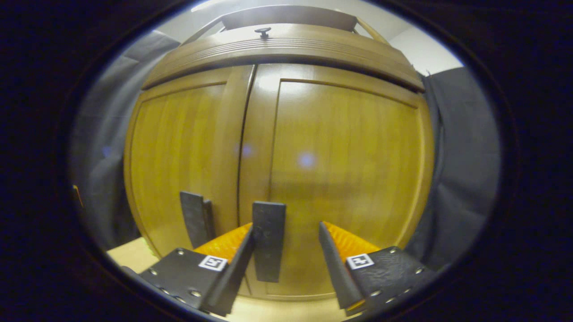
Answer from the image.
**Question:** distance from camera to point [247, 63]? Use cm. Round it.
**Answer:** About 15cm.

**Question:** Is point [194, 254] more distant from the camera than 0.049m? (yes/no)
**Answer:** Yes.

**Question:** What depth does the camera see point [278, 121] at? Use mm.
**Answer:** About 144mm.

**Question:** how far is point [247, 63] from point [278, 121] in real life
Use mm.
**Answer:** About 119mm.

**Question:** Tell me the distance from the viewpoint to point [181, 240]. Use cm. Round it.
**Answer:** About 16cm.

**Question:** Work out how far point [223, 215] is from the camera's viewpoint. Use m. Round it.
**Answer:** About 0.15m.

